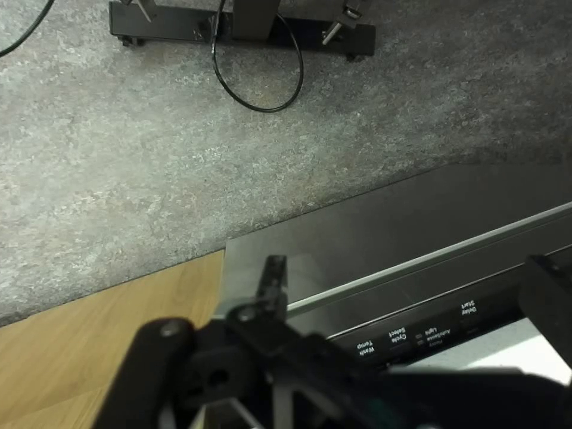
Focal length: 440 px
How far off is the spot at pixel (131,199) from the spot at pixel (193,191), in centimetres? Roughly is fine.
15
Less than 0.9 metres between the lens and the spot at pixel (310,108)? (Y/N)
N
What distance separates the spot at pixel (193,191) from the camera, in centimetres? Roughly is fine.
115
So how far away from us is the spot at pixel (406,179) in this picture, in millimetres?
1170
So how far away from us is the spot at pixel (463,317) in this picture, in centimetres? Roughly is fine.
38
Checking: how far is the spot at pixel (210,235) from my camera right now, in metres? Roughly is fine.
1.17
